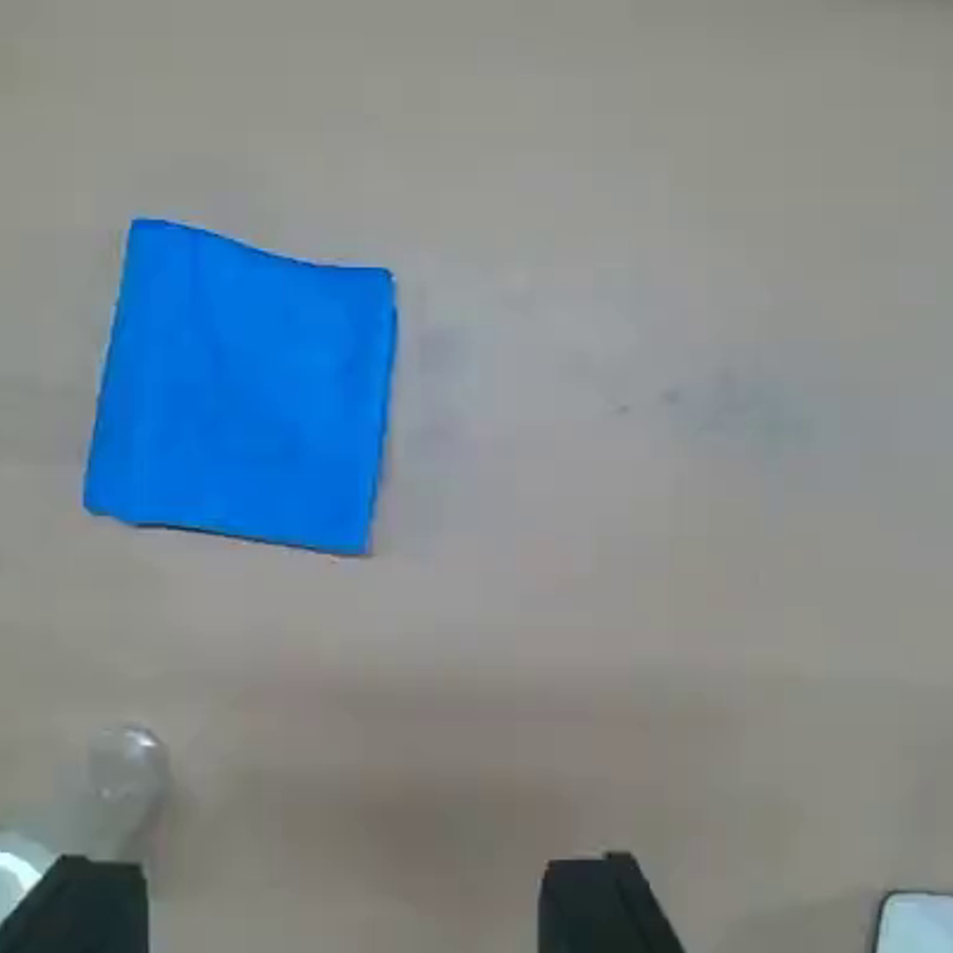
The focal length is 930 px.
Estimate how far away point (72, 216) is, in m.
0.610
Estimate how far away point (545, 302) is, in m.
0.616
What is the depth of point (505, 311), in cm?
61.6
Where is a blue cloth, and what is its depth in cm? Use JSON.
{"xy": [244, 395], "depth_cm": 58.8}
